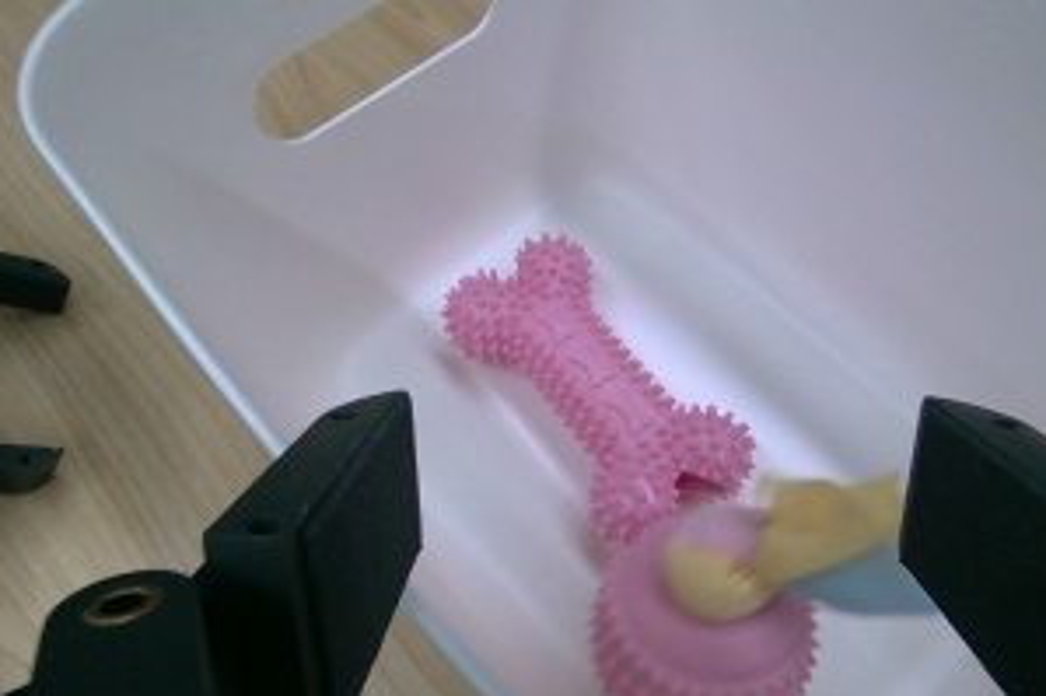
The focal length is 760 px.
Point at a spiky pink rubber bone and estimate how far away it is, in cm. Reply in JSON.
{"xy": [669, 449], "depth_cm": 23.9}
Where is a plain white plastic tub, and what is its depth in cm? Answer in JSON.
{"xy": [974, 201], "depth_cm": 21.2}
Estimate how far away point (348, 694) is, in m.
0.078
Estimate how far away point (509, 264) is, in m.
0.300
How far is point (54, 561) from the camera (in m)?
0.258
